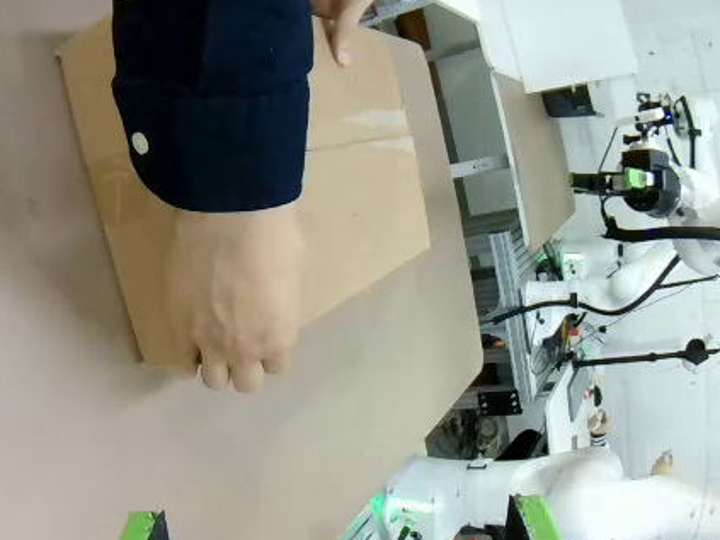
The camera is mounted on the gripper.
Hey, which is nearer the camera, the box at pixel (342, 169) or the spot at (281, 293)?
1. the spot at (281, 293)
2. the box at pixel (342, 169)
1. the spot at (281, 293)
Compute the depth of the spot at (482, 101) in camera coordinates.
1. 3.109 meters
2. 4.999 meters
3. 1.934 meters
1. 3.109 meters
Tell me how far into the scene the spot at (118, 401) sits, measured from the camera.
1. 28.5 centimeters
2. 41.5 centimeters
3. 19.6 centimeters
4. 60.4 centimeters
2. 41.5 centimeters
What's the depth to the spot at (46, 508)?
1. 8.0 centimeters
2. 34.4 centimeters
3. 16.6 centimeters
2. 34.4 centimeters
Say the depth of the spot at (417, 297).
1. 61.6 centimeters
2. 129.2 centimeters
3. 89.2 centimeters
3. 89.2 centimeters
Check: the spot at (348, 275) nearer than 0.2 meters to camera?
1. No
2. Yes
1. No
